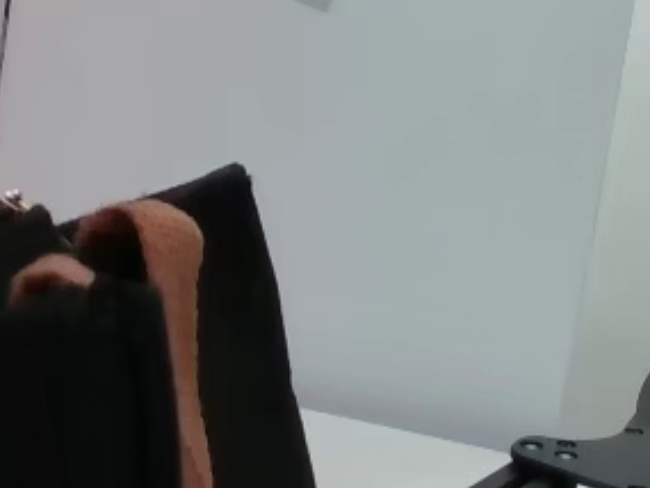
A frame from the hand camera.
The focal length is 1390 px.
The camera is separated from the spot at 359,206 by 0.89 metres.
The picture puts the spot at 320,37 at a depth of 0.88 metres.
The spot at 459,17 lies at a distance from the spot at 247,124 of about 0.15 metres.
The range from the camera to the spot at 247,124 is 0.90 metres.
